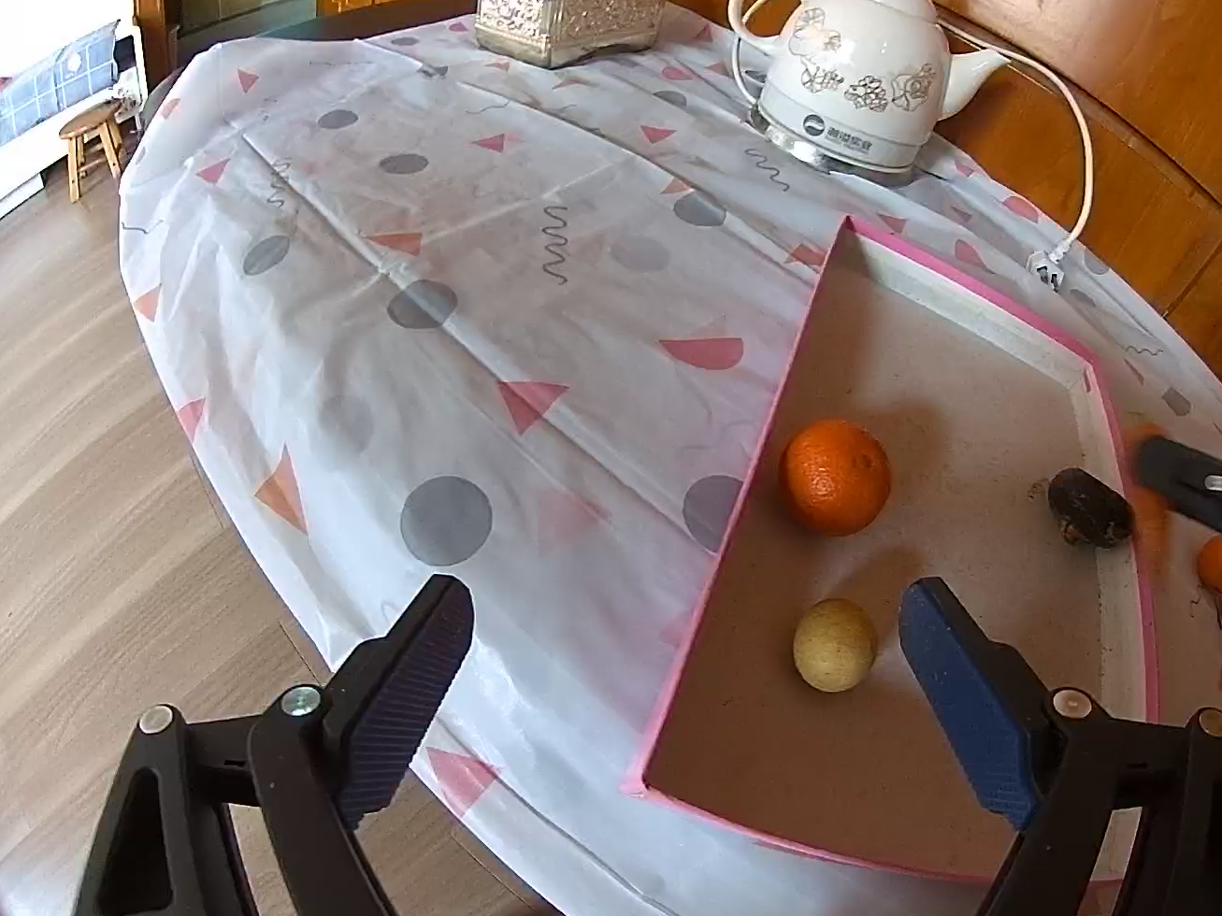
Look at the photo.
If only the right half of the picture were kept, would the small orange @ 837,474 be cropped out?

no

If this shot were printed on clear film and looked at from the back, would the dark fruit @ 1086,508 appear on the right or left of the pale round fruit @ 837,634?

left

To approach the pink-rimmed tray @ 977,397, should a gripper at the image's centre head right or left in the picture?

right

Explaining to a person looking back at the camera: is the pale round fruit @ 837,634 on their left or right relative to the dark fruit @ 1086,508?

right

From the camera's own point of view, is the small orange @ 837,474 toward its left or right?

right

